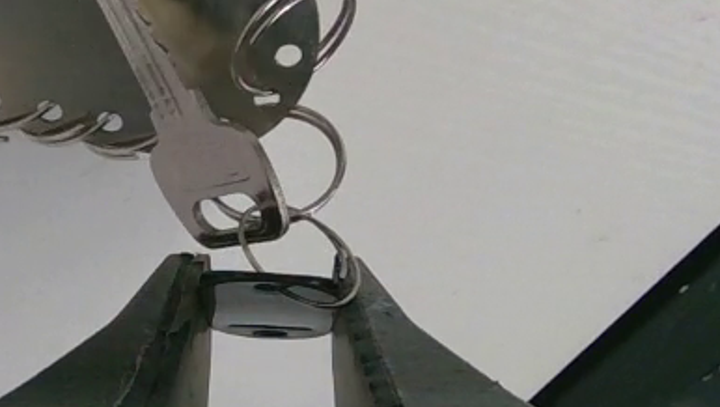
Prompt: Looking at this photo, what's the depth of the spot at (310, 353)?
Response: 10.7 in

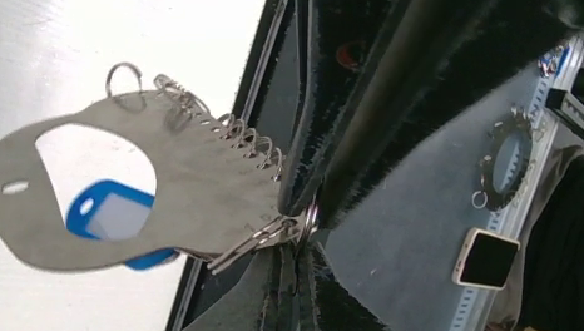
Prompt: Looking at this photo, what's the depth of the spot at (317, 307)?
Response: 3.6 in

